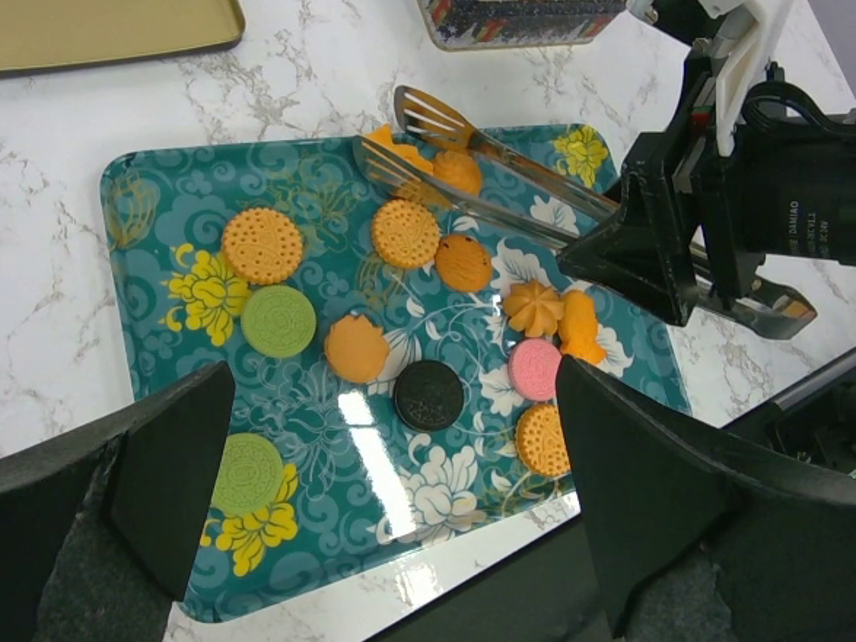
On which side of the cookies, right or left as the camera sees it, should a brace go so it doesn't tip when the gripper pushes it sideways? Left.
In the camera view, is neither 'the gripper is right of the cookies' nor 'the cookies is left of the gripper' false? Yes.
